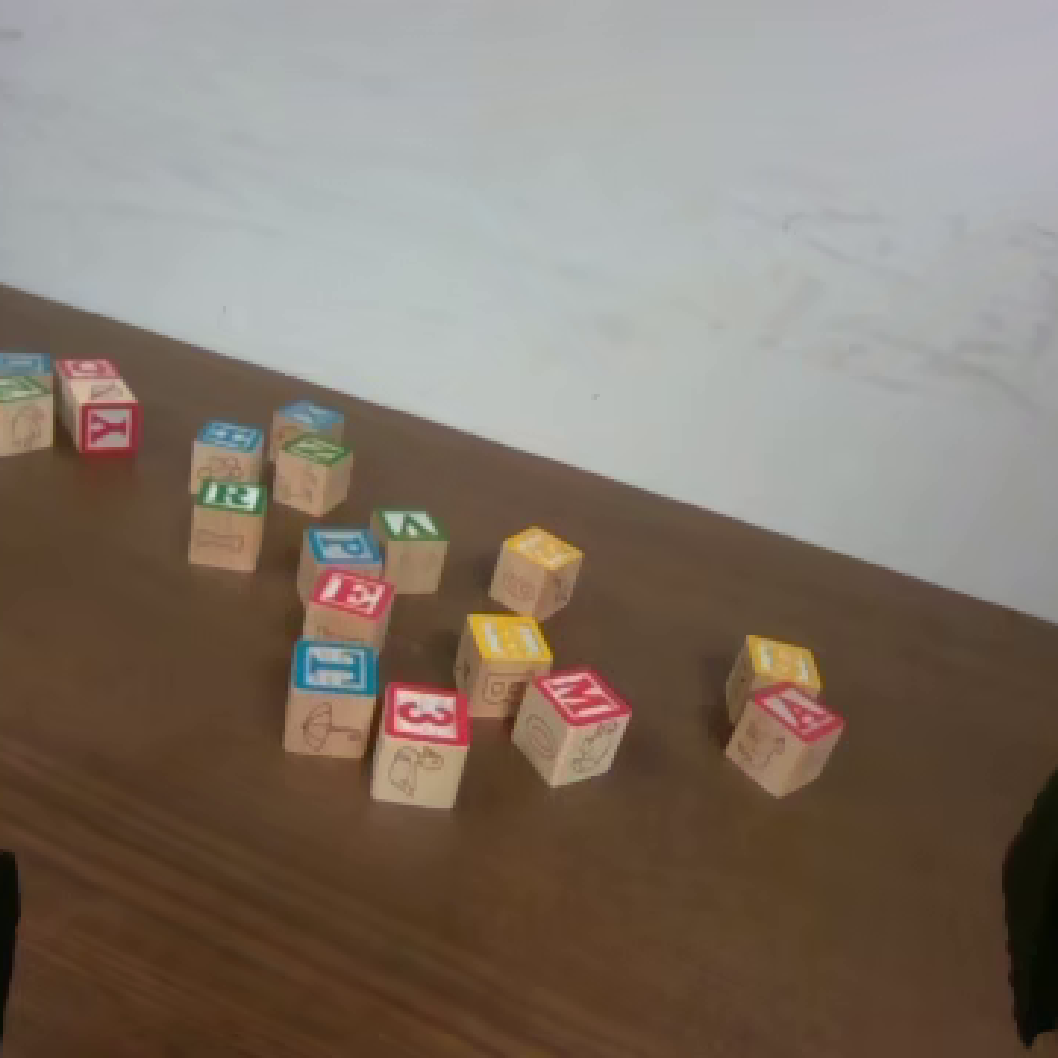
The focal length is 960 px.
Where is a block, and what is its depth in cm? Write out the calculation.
Location: (424, 736)
Opposite edges: (412, 803), (433, 687)
Apparent span = sqrt((433 - 412)^2 + (803 - 687)^2) = 118 px
Actual span ≈ 4.1 cm
Distance = focal length * actual span / apparent span = 960 * 4.1 / 118 = 33.4 cm
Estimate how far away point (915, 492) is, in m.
0.583
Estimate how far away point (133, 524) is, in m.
0.462
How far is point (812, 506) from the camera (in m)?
0.604
